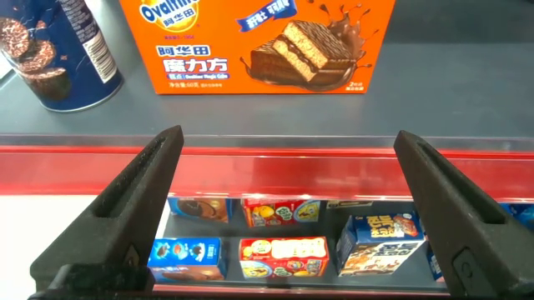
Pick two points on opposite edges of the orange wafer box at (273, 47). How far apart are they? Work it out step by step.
Real size: about 18.1 cm
Endpoints: (138, 47), (380, 47)
Size in pixels = 380 - 138 = 242 px
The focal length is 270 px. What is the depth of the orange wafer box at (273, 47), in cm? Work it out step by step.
Depth = focal length * real size / size in pixels = 270 * 18.1 / 242 = 20.2 cm
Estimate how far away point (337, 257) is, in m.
0.518
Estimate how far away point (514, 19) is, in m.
0.301
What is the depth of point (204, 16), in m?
0.189
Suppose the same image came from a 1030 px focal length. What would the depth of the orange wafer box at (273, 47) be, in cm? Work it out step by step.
Depth = focal length * real size / size in pixels = 1030 * 18.1 / 242 = 77.0 cm
